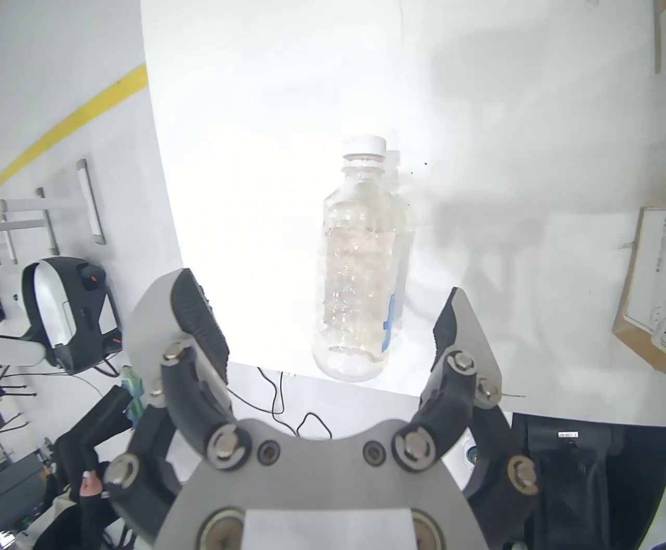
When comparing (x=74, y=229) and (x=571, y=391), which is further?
(x=74, y=229)

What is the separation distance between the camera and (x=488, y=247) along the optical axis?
187 mm

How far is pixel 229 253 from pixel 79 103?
5.849 feet

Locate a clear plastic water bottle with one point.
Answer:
(359, 259)

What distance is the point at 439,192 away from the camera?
0.191m

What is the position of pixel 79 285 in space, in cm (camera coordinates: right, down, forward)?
(-139.4, 4.5, 134.1)

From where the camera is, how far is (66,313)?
1278mm

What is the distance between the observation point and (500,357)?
20.3 cm

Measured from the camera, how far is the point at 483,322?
20.2cm

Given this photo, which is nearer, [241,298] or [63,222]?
[241,298]

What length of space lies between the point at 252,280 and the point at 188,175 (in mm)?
143

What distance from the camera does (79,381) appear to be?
6.777 feet

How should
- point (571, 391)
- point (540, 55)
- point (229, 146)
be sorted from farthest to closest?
point (229, 146) > point (571, 391) > point (540, 55)

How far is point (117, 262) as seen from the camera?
139.5cm

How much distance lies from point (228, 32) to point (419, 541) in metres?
0.352

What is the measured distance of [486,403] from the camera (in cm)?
7.8

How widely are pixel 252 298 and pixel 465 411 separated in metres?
0.253

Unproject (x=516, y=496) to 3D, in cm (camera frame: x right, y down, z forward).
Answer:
(4.9, 5.6, 5.7)
